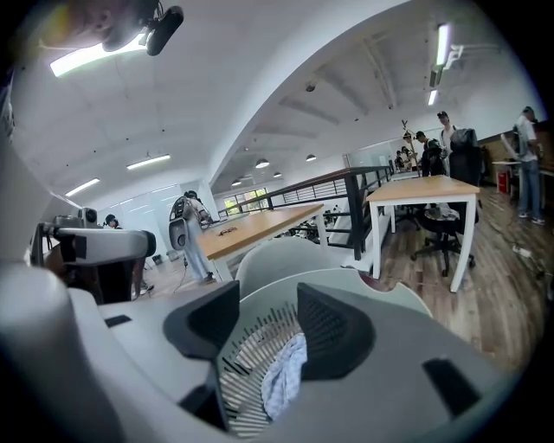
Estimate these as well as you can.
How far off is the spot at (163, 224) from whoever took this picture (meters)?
Depth: 3.432 meters.

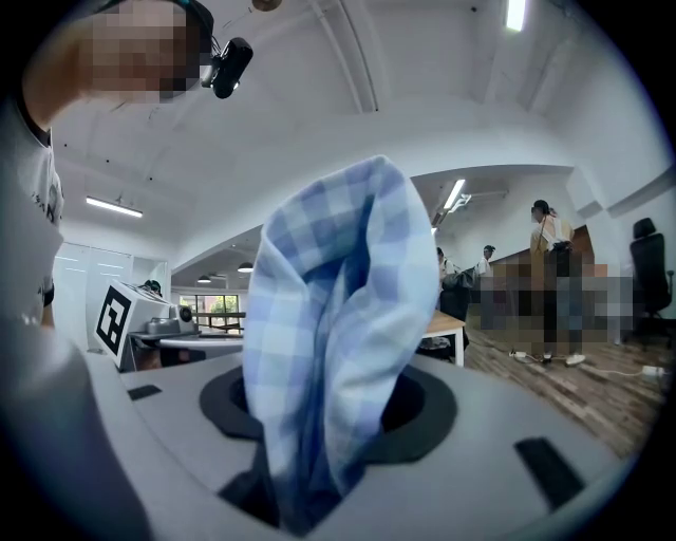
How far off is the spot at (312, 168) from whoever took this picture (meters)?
Depth: 1.673 meters.

